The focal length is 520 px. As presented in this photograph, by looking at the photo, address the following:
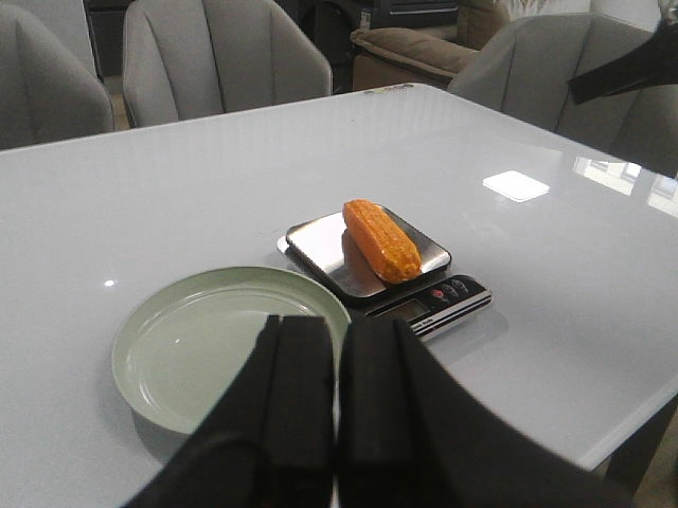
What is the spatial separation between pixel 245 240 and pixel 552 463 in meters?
0.564

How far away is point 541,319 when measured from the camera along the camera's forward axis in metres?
0.523

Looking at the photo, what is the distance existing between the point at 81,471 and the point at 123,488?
0.035m

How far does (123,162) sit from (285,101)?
57.2 cm

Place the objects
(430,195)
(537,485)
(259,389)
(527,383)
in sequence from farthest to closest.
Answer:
(430,195), (527,383), (259,389), (537,485)

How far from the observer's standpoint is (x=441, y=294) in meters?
0.509

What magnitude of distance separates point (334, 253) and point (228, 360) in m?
0.153

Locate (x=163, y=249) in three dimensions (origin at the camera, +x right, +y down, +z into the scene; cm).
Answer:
(-19.9, 2.1, 58.9)

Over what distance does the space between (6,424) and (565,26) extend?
113.6 centimetres

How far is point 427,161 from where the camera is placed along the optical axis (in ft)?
2.720

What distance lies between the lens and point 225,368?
17.10 inches

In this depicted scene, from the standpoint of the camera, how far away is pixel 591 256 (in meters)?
0.623

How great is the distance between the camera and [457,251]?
61.7 centimetres

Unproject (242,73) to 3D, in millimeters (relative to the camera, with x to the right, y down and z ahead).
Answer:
(-233, -374, 1241)

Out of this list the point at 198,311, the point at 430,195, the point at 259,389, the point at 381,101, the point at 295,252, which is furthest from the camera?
the point at 381,101

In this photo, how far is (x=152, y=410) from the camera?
1.274 feet

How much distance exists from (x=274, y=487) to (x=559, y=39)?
119.5 cm

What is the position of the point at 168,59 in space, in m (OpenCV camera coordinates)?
(-0.372, -0.372, 1.138)

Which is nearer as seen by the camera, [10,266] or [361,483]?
[361,483]

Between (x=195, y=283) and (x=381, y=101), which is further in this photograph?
(x=381, y=101)

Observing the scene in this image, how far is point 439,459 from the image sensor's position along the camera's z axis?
66 mm

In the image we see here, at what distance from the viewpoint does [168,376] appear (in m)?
0.422

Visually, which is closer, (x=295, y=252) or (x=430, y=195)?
(x=295, y=252)
